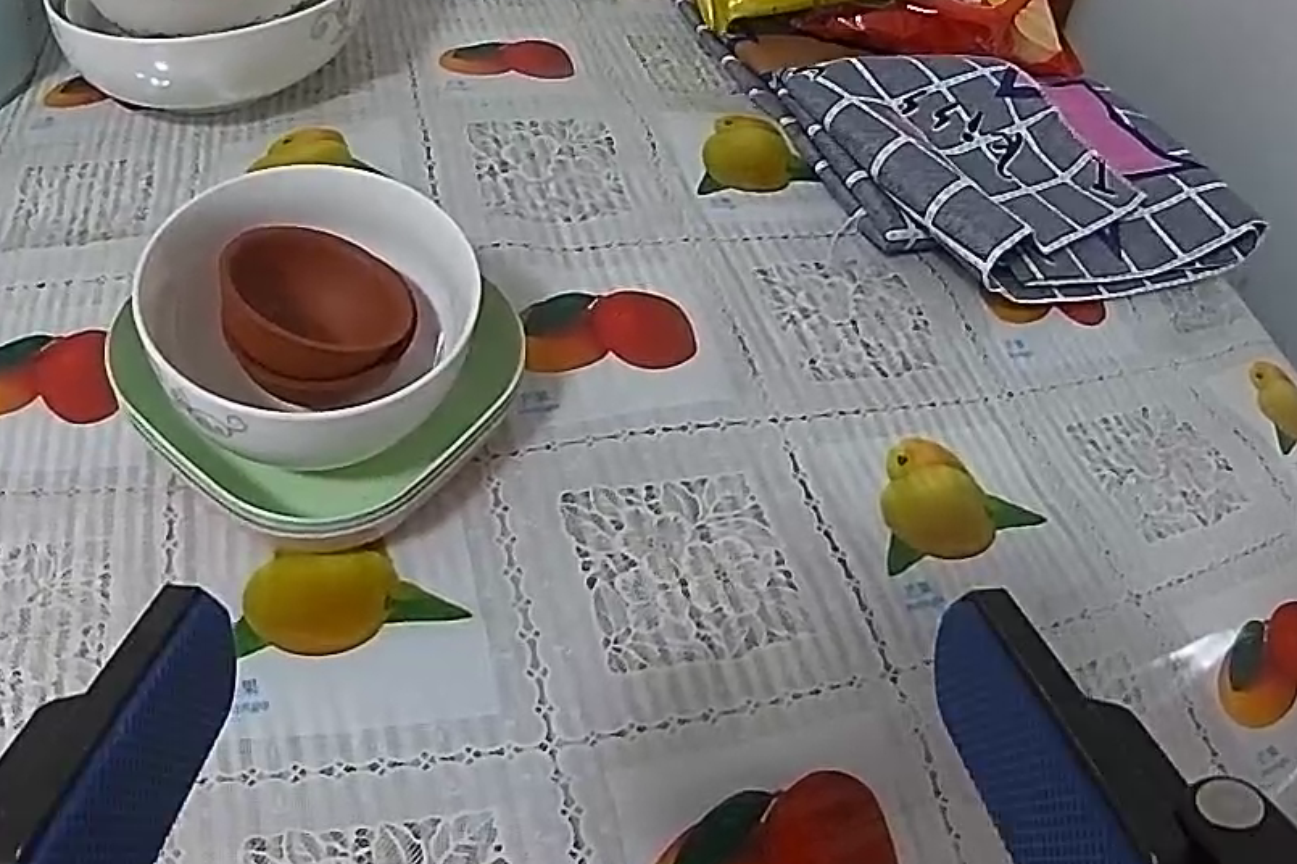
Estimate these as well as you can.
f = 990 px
**Thinking about the actual objects, which is larger, the brown clay dish at pixel (310, 307) or the white ceramic bowl at pixel (372, 211)?**
the white ceramic bowl

**To move the white ceramic bowl at pixel (372, 211) onto the spot where the brown clay dish at pixel (310, 307) is, which way and how far in camera left/right, up/down and forward/back? (Unit: mm)**
21 mm left / 37 mm down / 13 mm back

**Should the white ceramic bowl at pixel (372, 211) go down or up in the frame in order to reach the green plate at pixel (292, 503)?**
down

